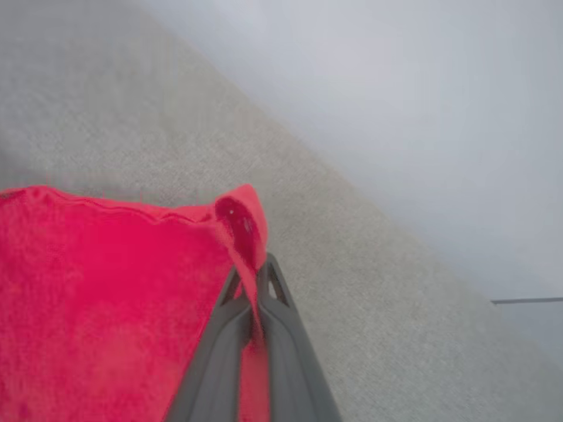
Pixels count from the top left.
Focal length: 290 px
[request] What's the depth to pixel [321, 283] (inches)?
[reply] The range from the camera to pixel [321, 283] is 11.2 in.
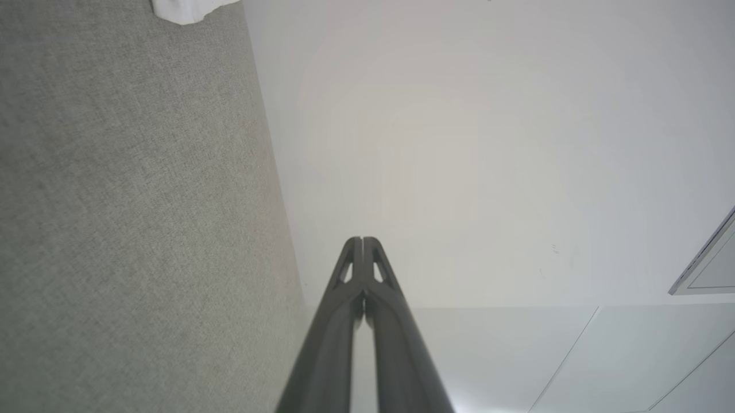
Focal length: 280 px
[request] What's the depth to pixel [433, 223] (inches)?
[reply] The range from the camera to pixel [433, 223] is 26.5 in.
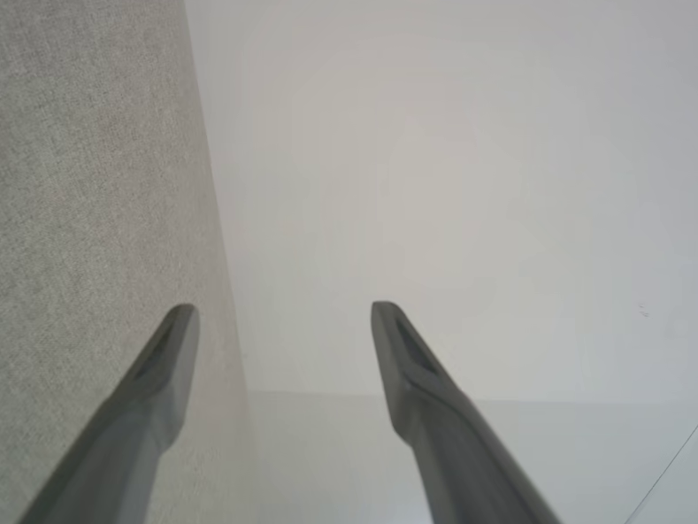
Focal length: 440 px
[request] What's the depth to pixel [565, 225] (inches)?
[reply] The range from the camera to pixel [565, 225] is 25.3 in.
